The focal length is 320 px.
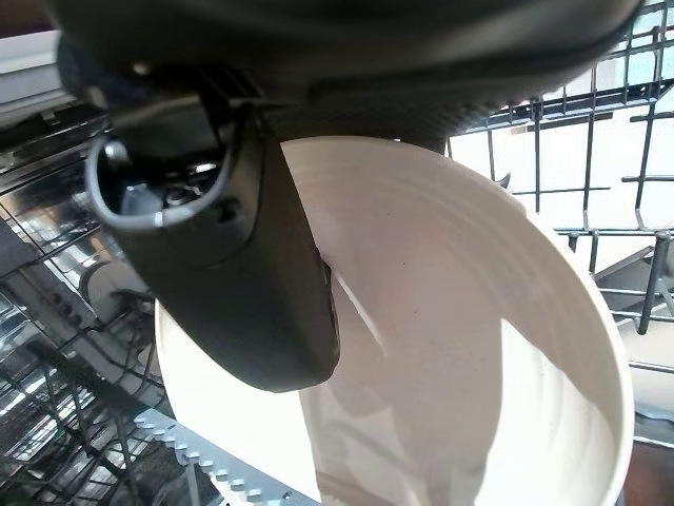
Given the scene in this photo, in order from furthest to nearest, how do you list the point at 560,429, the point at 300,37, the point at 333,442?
the point at 333,442 > the point at 560,429 > the point at 300,37

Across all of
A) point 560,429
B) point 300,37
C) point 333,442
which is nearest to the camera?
point 300,37

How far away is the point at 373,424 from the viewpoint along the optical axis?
0.145 metres

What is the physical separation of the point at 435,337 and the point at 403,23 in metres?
0.110

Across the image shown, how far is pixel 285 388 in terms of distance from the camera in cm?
8.9

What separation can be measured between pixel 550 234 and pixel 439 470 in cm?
10.5

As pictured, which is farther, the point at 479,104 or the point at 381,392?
the point at 381,392

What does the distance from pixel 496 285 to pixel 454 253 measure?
1.8 centimetres

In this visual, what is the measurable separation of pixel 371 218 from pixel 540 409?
0.090m

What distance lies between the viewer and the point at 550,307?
10.1 centimetres

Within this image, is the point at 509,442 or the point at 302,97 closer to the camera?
the point at 302,97

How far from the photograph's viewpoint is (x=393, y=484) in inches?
5.62

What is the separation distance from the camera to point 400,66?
0.047 metres

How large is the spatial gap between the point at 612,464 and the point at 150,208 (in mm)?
135

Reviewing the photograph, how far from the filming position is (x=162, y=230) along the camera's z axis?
0.166 ft

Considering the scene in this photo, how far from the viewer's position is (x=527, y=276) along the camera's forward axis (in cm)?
10.2

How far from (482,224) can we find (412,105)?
0.183 feet

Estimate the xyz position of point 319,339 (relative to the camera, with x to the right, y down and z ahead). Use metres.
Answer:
(-0.004, 0.019, 0.081)

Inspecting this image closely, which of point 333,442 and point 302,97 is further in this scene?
point 333,442

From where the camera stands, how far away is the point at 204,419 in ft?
0.542

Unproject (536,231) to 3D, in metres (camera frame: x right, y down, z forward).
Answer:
(0.060, -0.010, 0.096)

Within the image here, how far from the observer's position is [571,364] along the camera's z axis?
10.2 cm

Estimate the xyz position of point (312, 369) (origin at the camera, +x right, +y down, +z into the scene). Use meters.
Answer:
(-0.006, 0.028, 0.083)
